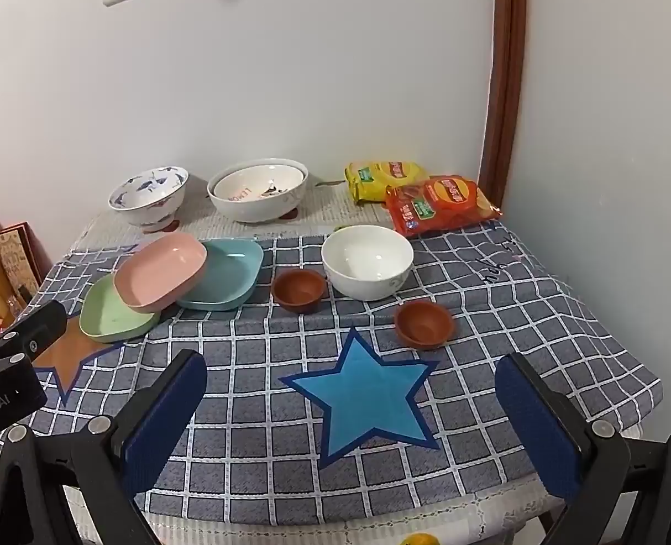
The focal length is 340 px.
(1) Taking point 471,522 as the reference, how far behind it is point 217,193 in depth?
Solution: 39.1 centimetres, approximately.
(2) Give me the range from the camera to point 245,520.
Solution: The depth is 24.0 centimetres.
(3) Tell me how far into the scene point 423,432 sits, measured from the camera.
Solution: Roughly 30.5 centimetres from the viewpoint.
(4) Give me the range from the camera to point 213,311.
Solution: Its depth is about 44.4 centimetres.
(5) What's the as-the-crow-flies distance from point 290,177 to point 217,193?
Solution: Close to 15.1 centimetres.
